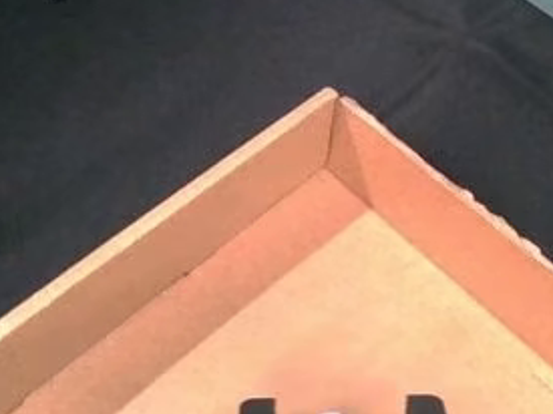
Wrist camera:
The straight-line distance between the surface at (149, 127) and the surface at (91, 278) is 3.5 in.
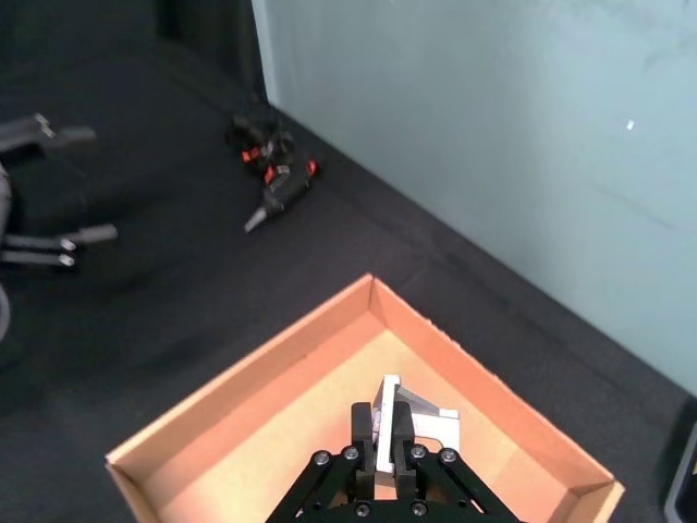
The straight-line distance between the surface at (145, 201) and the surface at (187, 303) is 5.4 in.
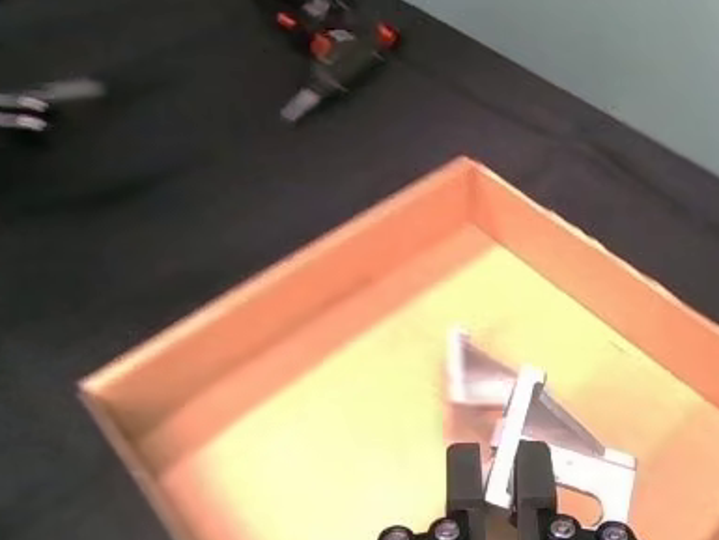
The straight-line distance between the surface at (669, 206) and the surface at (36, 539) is 12.9 in.
